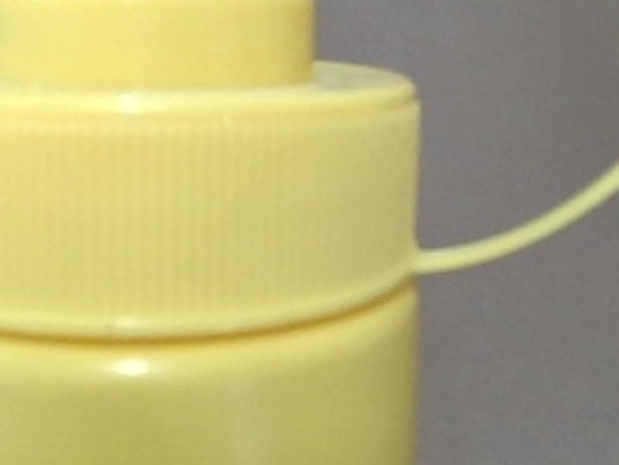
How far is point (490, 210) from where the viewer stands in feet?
1.459

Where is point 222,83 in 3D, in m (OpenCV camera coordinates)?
(-0.007, -0.013, 0.079)

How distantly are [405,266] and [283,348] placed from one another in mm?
18

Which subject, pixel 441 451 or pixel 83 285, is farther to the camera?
pixel 441 451

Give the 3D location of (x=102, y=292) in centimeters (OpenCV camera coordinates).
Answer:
(-1.6, 0.5, 7.3)

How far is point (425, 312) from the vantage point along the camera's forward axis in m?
0.419

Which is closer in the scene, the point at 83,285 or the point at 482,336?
the point at 83,285

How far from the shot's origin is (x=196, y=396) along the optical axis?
0.076 metres

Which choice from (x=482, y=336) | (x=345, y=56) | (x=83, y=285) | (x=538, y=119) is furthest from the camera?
(x=345, y=56)

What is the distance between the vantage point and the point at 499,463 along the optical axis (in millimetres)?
379

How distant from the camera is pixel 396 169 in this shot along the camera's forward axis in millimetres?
86

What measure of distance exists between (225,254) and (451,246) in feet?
1.208

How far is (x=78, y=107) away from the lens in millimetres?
71

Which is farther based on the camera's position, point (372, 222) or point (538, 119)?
point (538, 119)

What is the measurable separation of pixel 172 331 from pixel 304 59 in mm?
28

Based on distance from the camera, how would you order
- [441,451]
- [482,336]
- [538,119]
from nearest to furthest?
[441,451] < [482,336] < [538,119]

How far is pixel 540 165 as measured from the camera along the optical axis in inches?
17.97

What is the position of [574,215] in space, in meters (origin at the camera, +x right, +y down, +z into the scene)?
(0.118, -0.009, 0.430)

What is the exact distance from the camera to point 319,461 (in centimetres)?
8.3

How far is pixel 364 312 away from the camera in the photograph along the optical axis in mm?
86

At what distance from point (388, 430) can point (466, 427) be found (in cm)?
30.7

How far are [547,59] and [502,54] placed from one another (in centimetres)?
2.3
